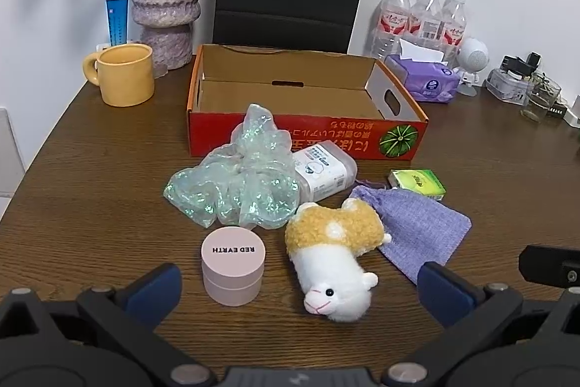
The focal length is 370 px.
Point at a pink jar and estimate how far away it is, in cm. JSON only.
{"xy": [233, 252], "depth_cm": 30.7}
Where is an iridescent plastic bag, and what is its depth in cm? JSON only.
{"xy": [244, 184], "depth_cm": 36.1}
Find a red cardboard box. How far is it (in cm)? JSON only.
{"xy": [343, 99], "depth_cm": 66.4}
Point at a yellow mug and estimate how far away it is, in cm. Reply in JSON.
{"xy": [120, 70], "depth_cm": 50.4}
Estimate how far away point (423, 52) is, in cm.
71.7
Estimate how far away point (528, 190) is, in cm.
54.4
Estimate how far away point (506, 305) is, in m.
0.08
